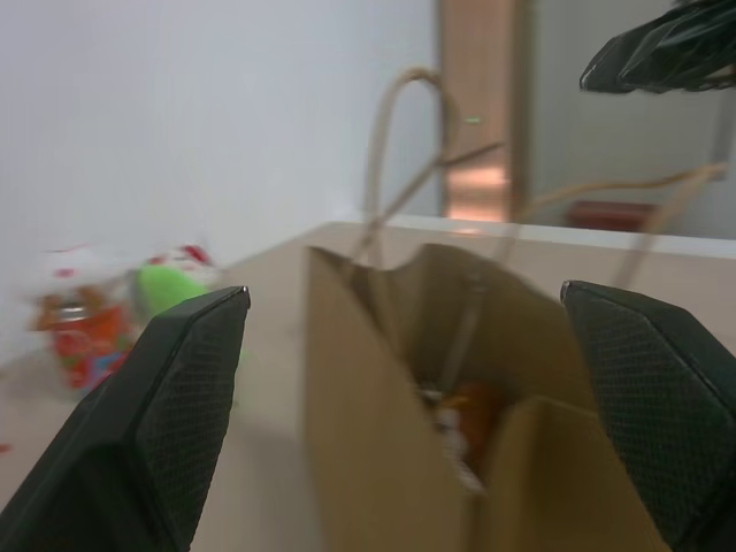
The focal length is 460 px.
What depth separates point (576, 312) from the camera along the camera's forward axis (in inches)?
3.87

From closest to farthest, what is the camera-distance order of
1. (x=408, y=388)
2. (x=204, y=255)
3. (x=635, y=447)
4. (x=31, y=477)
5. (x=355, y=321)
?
(x=31, y=477)
(x=635, y=447)
(x=408, y=388)
(x=355, y=321)
(x=204, y=255)

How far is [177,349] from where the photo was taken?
2.66 inches

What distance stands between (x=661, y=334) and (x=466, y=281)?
0.208 meters

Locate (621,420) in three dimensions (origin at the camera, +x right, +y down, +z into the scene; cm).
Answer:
(4.5, 2.5, 7.9)

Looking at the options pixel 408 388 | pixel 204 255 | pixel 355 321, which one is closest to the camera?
pixel 408 388

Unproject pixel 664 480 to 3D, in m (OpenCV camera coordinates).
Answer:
(0.045, 0.031, 0.068)

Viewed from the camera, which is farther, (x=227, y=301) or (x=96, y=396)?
(x=227, y=301)

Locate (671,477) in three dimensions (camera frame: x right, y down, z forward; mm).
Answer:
(45, 30, 67)

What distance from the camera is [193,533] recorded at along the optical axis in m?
0.068

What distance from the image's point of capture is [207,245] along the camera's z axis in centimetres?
65.0

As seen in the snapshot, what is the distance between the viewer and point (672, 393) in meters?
0.066

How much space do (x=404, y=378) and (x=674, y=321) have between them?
85 millimetres

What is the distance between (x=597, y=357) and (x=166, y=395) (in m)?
0.077

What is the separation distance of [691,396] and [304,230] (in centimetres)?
77.5

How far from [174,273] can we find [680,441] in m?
0.509

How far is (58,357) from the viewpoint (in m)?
0.379

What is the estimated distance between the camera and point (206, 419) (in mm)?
73

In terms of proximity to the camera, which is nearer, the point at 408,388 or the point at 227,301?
the point at 227,301

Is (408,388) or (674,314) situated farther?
(408,388)

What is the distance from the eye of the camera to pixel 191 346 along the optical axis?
0.231 feet

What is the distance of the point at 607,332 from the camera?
8.4cm

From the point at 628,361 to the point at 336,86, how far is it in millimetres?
849
